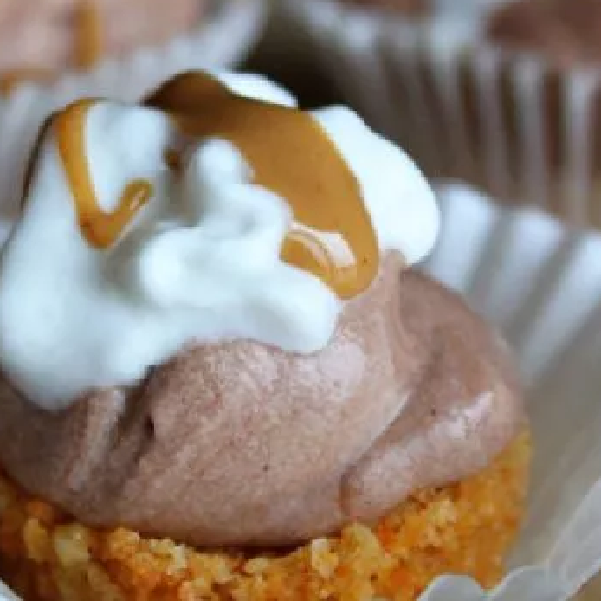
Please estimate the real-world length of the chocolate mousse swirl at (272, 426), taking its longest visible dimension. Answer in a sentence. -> The actual length of the chocolate mousse swirl at (272, 426) is close to 0.047 metres.
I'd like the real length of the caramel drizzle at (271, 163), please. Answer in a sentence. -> Measured end to end, the caramel drizzle at (271, 163) is approximately 0.031 metres.
